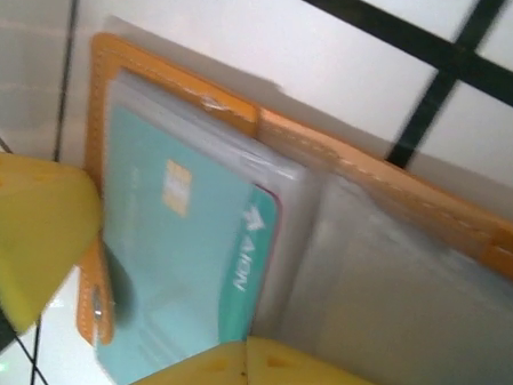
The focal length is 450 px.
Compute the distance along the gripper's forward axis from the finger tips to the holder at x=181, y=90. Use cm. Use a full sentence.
The fingertips would draw even with the holder at x=181, y=90 after a forward move of 2.9cm.
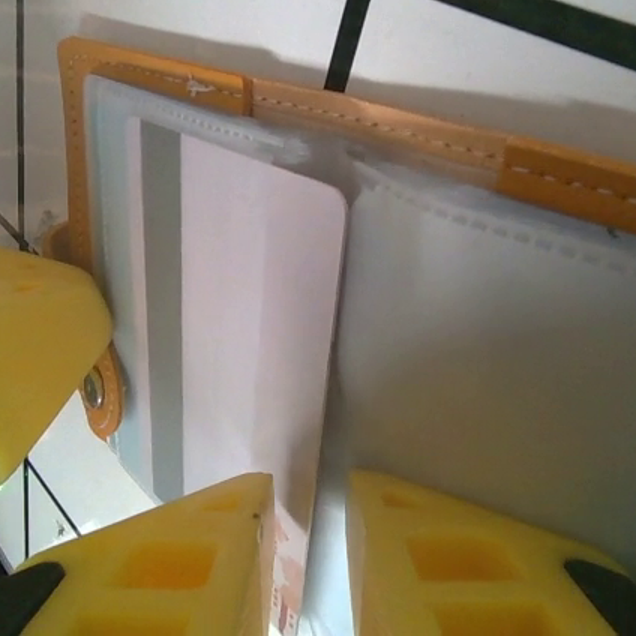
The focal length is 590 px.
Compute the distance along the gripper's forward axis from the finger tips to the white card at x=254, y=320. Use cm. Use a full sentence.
The fingertips would draw even with the white card at x=254, y=320 after a forward move of 1.5cm.
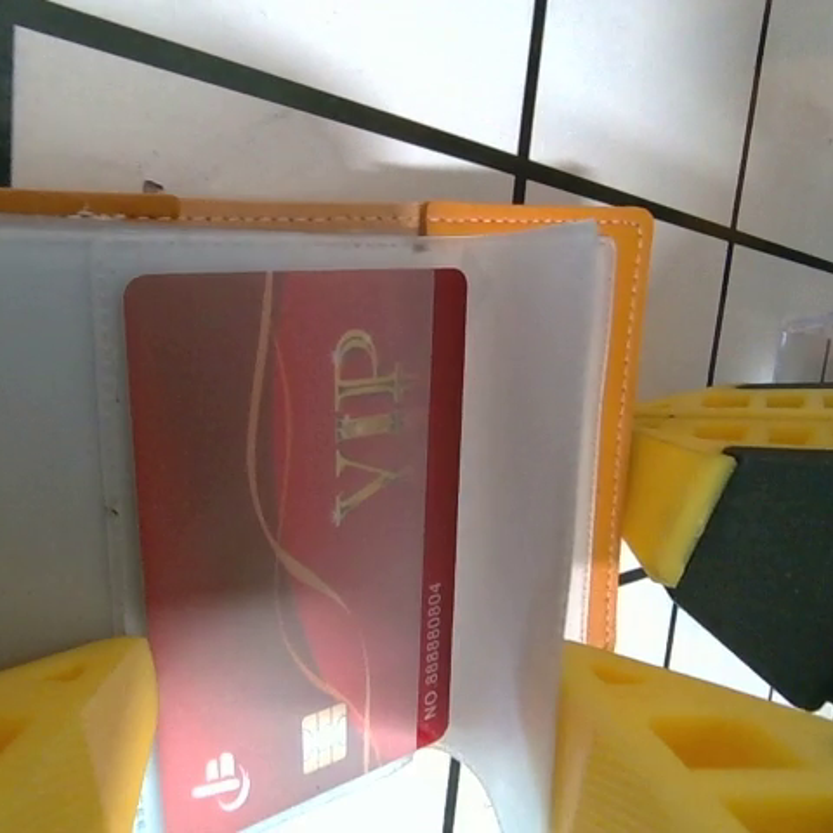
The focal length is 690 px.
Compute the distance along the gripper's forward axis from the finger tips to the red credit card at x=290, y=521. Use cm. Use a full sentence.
The fingertips would draw even with the red credit card at x=290, y=521 after a forward move of 1.1cm.
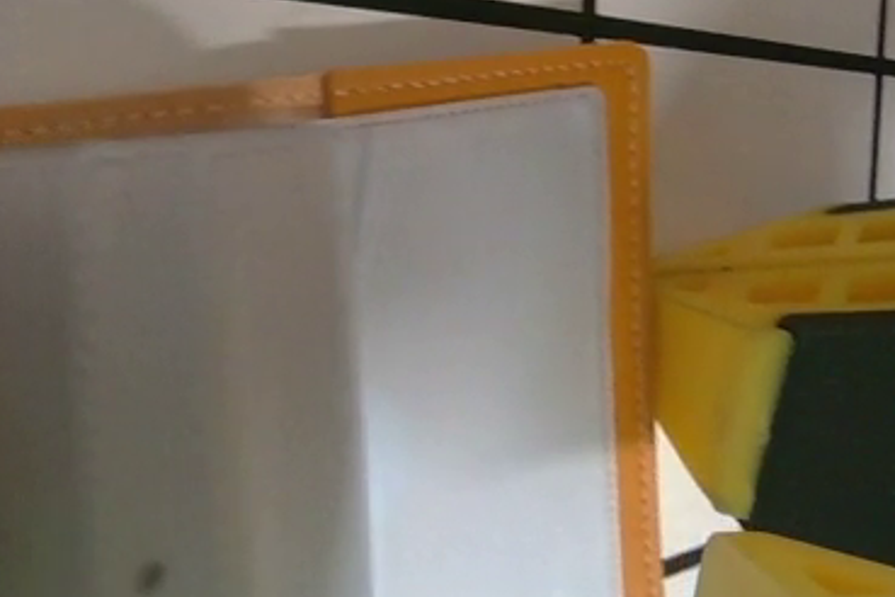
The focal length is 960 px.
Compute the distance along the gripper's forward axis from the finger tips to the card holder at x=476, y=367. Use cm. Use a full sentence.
The fingertips would draw even with the card holder at x=476, y=367 after a forward move of 4.6cm.
